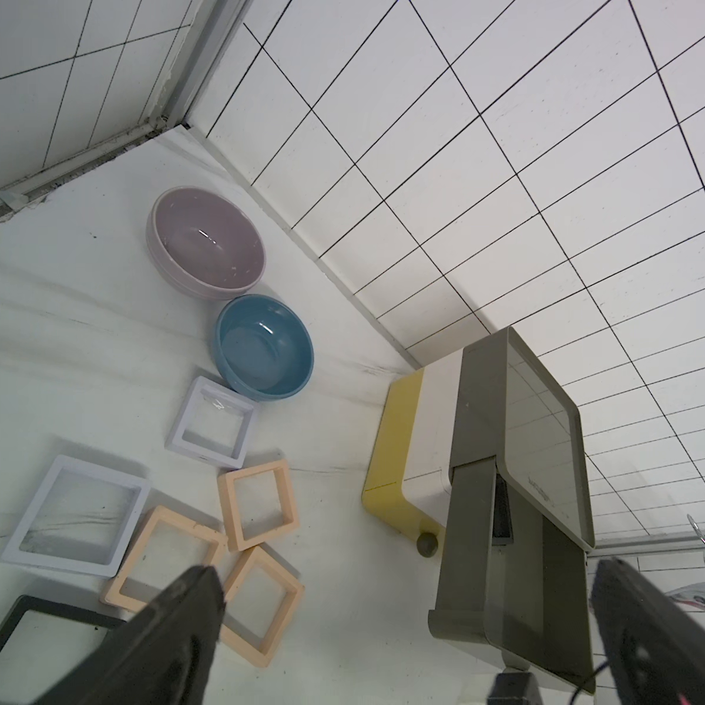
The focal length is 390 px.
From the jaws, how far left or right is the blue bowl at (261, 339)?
Left by 0.161 m.
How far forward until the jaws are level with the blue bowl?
About 0.375 m.
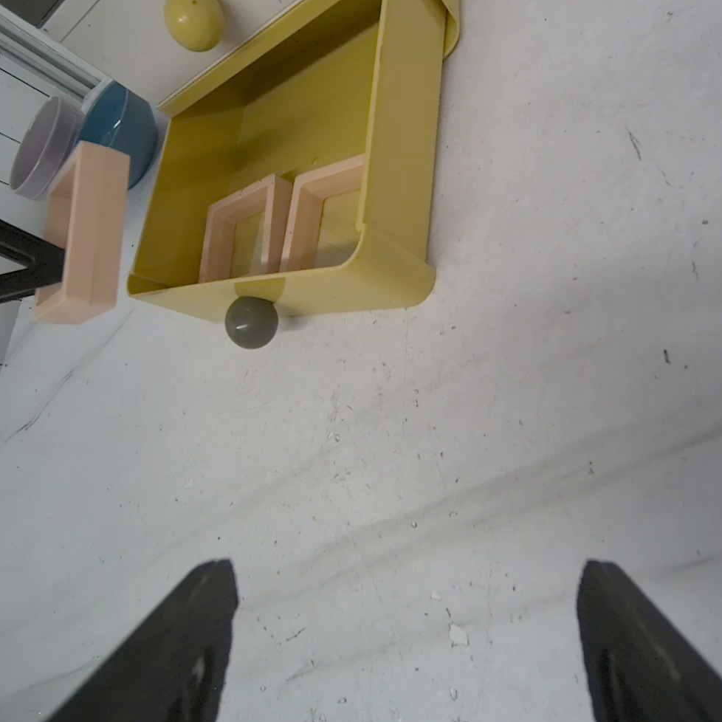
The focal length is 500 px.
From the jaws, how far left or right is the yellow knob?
Left by 0.108 m.
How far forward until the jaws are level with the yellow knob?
About 0.216 m.
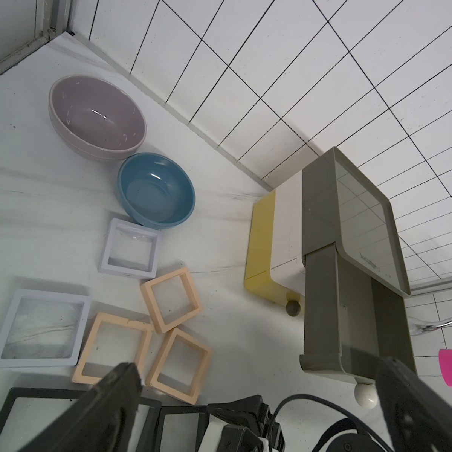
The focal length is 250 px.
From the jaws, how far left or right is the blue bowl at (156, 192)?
Left by 0.155 m.
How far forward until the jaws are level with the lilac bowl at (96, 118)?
About 0.361 m.
